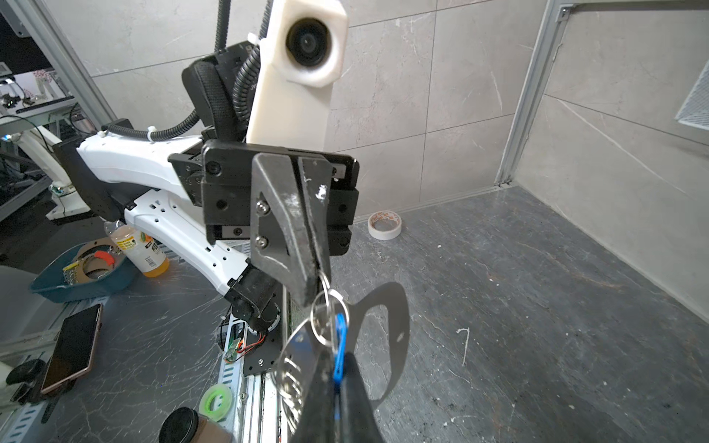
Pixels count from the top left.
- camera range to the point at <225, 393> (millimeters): 432
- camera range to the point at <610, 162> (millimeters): 536
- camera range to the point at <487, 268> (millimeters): 552
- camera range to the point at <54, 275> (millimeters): 664
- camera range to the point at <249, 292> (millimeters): 423
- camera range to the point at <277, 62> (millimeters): 116
